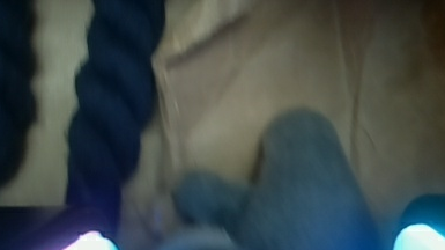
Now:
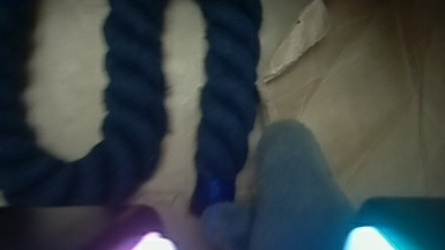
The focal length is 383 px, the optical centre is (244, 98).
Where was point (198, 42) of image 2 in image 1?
[82, 5]
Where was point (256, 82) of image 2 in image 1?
[152, 60]
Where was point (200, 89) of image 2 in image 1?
[78, 65]
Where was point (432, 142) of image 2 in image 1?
[365, 157]
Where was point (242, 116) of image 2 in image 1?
[131, 103]
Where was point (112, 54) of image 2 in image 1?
out of view
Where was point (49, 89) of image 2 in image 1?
out of view
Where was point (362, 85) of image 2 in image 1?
[289, 82]
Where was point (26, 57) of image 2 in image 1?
out of view
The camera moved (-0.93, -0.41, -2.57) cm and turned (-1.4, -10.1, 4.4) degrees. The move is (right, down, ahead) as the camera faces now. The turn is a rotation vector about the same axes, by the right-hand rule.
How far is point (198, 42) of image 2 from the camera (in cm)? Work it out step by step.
Same point in image 1: (82, 5)
Lens distortion: small
Corrected for the turn = (82, 5) rotated by (1.4, 10.1, -4.4) degrees = (150, 10)
Shift in x = 150 - 198 = -48 px
Pixels from centre = 150 - 244 = -94 px
Depth = (focal length · move right - pixels from centre · move ahead) / shift = (383 · (-0.93) - (-94) · (-2.57)) / (-48) = (-356.19 - 241.58) / (-48) = -597.77 / (-48) = 12.5 cm
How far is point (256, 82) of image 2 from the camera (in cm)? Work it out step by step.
Same point in image 1: (152, 60)
Lens distortion: small
Corrected for the turn = (152, 60) rotated by (1.4, 10.1, -4.4) degrees = (218, 56)
Shift in x = 218 - 256 = -38 px
Pixels from centre = 218 - 244 = -26 px
Depth = (focal length · move right - pixels from centre · move ahead) / shift = (383 · (-0.93) - (-26) · (-2.57)) / (-38) = (-356.19 - 66.82) / (-38) = -423.01 / (-38) = 11.1 cm
